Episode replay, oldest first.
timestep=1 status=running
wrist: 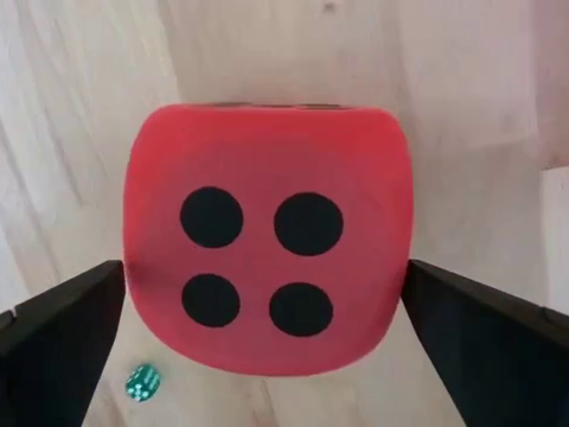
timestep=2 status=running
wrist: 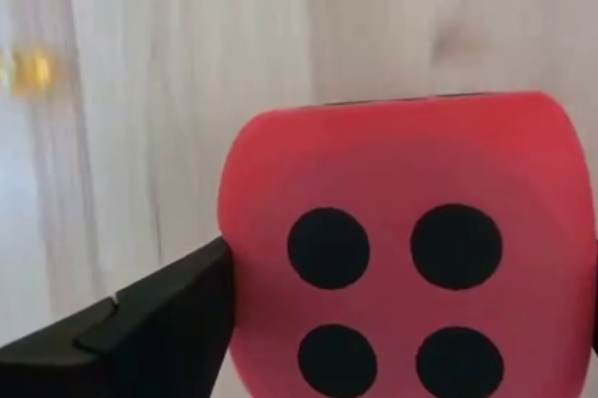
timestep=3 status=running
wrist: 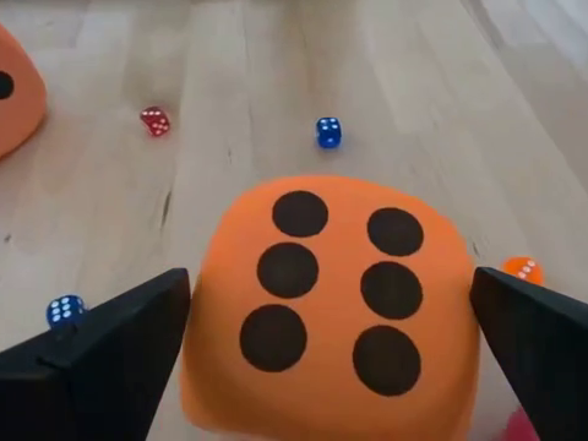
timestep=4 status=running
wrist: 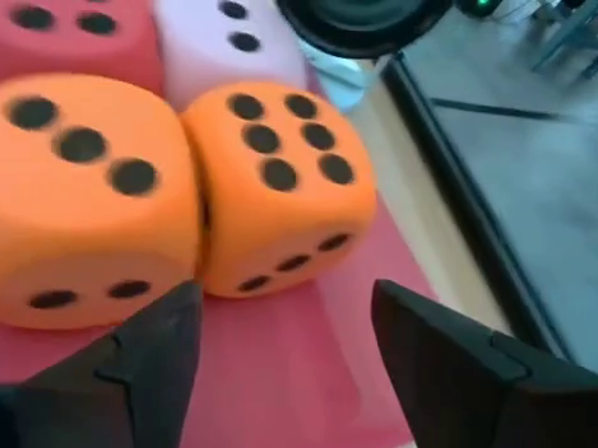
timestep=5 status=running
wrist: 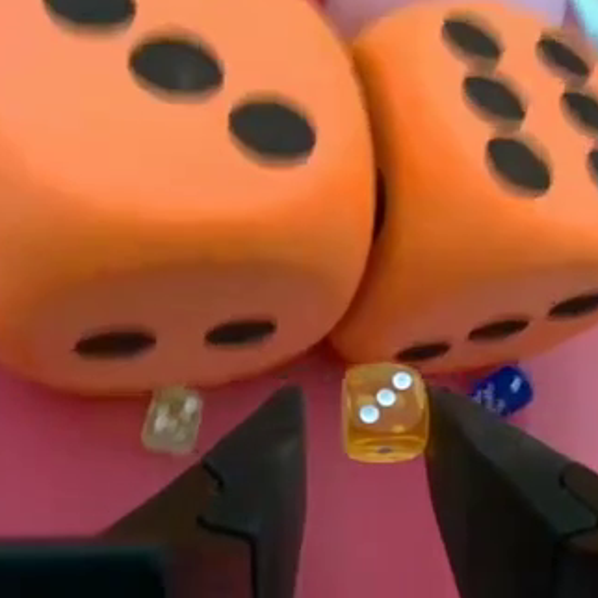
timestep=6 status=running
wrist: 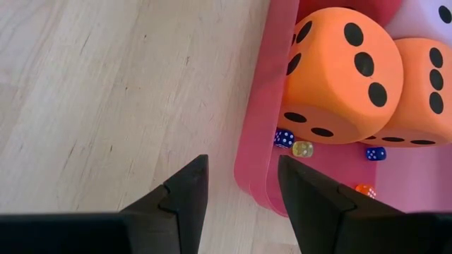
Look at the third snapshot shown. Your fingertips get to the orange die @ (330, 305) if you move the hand 0.2 cm to the left, 0.1 cm down and 0.8 cm back.
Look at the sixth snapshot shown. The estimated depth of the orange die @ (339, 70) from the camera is 14.1 cm.
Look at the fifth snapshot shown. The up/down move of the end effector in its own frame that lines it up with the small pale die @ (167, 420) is 2.5 cm down.
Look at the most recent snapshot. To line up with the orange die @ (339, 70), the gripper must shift right.
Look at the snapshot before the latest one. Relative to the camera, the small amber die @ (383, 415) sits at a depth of 10.1 cm.
